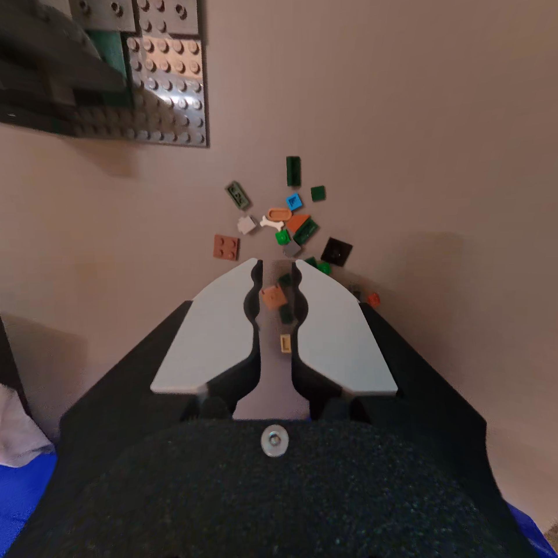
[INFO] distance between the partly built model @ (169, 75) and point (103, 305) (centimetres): 16.7
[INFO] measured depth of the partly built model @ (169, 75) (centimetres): 12.6
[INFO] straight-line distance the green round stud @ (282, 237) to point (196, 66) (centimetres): 10.0
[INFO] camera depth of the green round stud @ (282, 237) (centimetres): 15.2
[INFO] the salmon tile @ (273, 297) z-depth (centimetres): 17.0
